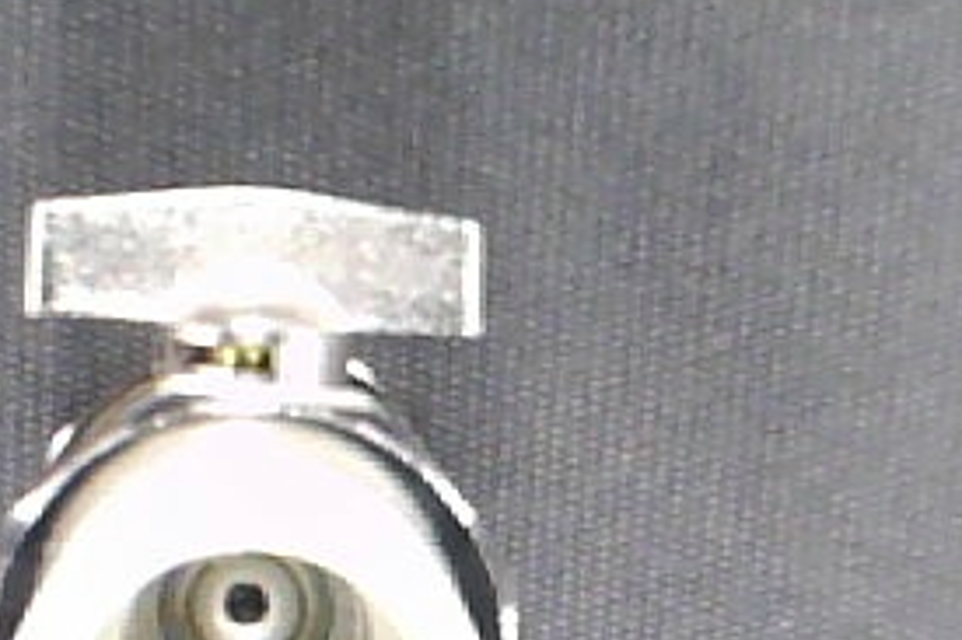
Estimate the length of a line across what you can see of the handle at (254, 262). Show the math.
Actual size ≈ 1.3 cm
Edge pixels: (253, 309), (258, 187)
Apparent size = √((258 - 253)² + (309 - 187)²) = 122 px
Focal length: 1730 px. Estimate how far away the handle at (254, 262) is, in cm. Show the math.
Depth = focal length × actual size / apparent size = 1730 × 1.3 / 122 = 18.4 cm
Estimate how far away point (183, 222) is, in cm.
17.5
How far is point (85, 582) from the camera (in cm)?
14.4
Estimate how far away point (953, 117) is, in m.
0.215
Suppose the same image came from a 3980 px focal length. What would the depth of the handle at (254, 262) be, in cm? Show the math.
Depth = focal length × actual size / apparent size = 3980 × 1.3 / 122 = 42.4 cm
